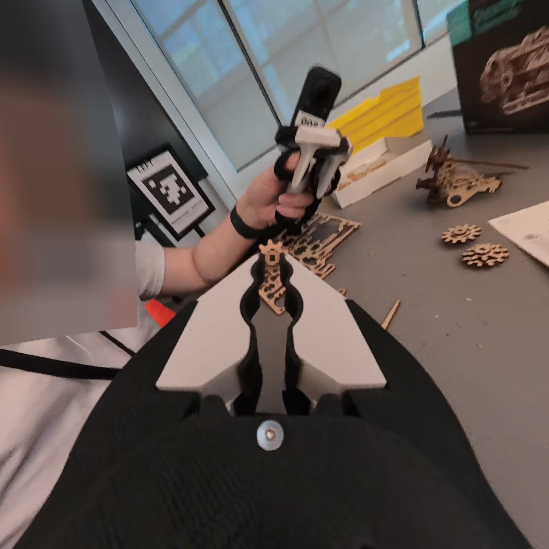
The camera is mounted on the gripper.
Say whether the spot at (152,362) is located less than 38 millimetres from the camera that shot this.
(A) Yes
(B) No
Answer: B
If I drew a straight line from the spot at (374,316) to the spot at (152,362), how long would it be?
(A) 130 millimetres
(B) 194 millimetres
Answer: B
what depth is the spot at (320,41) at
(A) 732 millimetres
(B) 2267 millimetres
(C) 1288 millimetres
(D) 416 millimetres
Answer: B
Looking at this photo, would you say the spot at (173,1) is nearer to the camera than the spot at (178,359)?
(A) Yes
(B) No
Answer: B
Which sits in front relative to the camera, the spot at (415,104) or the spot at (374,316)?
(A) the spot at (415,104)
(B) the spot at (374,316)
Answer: B
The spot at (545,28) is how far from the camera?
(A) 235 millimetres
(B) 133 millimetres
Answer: A
